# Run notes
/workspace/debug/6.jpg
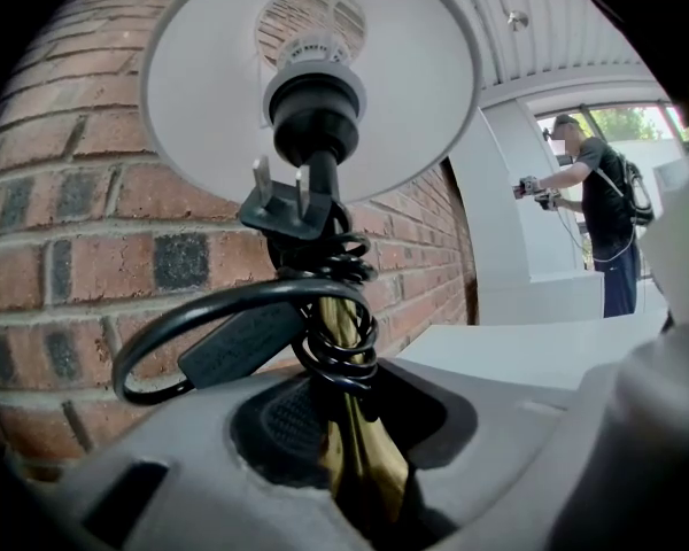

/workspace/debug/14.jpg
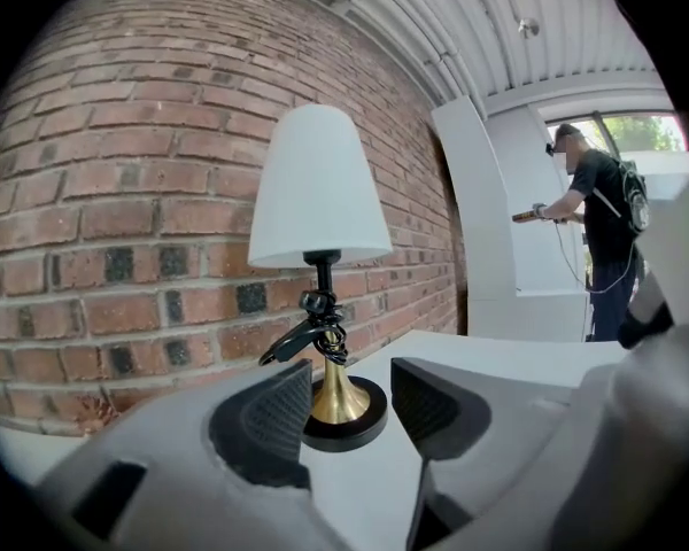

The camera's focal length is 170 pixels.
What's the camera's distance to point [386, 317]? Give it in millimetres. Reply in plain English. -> Roughly 434 mm.
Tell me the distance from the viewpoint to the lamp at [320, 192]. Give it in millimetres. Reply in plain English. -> I'd say 135 mm.
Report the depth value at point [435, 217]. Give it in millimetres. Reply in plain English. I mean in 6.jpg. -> Its depth is about 528 mm.
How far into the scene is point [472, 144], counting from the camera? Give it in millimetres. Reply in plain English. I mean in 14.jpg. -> Point [472, 144] sits about 665 mm away.
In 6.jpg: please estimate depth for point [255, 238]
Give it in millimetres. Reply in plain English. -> Roughly 148 mm from the viewpoint.
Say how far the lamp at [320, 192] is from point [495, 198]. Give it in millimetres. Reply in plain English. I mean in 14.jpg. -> My estimate is 962 mm.
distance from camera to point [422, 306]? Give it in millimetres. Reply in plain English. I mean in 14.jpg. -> Maybe 569 mm.
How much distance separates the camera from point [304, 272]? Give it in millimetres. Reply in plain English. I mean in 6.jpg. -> Roughly 75 mm from the viewpoint.
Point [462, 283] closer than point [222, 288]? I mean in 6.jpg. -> No
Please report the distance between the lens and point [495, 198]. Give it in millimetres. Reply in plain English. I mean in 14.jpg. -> The camera is 640 mm from point [495, 198].
